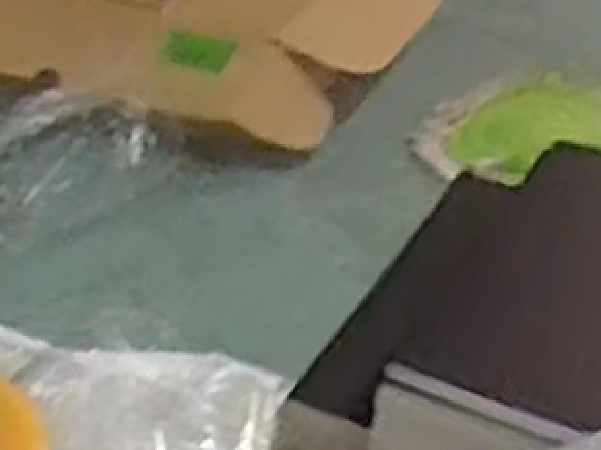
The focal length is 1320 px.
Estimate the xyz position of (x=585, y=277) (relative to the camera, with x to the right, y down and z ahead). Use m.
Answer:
(0.139, 0.026, 0.661)

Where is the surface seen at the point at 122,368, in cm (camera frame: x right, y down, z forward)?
(-8.2, 6.6, 60.6)

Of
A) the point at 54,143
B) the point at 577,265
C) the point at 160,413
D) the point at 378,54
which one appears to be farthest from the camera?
the point at 378,54

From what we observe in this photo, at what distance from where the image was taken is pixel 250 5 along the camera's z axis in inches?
35.02

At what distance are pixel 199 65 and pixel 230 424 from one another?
31.1cm

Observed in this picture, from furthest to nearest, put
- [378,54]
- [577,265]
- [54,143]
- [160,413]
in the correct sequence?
[378,54]
[54,143]
[577,265]
[160,413]

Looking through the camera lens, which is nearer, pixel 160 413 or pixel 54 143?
pixel 160 413

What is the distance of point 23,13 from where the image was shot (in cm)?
99.7

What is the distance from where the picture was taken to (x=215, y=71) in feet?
2.730

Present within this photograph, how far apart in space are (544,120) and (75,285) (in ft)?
1.183

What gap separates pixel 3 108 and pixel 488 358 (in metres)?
0.372

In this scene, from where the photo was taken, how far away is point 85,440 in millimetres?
602

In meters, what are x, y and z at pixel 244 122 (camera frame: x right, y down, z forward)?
(-0.034, -0.063, 0.815)

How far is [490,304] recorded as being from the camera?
63.9 cm

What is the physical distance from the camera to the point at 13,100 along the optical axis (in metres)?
0.829

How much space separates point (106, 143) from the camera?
802 millimetres

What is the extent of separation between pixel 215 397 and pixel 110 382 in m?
0.049

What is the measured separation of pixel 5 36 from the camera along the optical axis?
0.995 metres

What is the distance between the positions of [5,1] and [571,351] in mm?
556

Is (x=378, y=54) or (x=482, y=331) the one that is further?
(x=378, y=54)

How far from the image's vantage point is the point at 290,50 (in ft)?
2.773

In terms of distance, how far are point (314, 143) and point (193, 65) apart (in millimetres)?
93

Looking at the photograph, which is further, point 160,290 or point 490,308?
point 160,290
